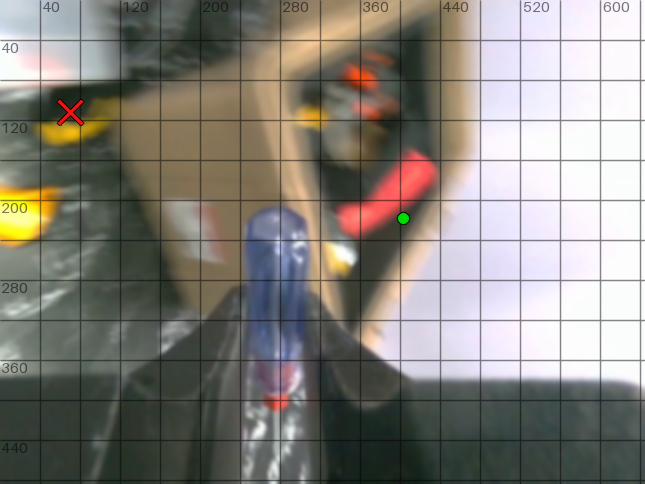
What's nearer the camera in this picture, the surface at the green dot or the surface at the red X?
The surface at the red X.
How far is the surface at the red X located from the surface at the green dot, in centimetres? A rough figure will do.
31 centimeters.
